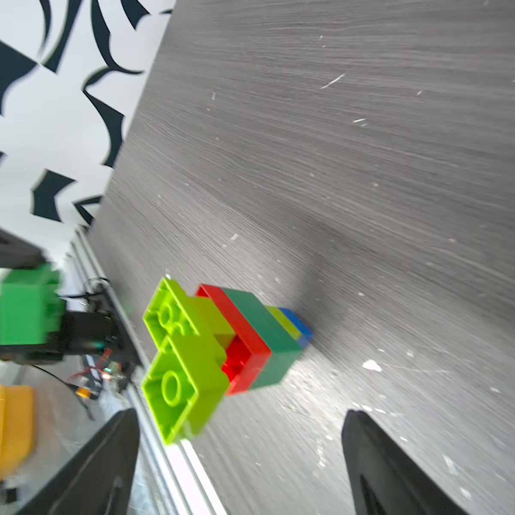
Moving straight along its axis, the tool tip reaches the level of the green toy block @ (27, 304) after 51 millimeters.
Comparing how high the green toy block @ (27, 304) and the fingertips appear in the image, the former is higher.
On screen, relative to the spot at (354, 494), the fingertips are higher.
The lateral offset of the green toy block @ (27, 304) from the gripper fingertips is 106 millimeters to the left.
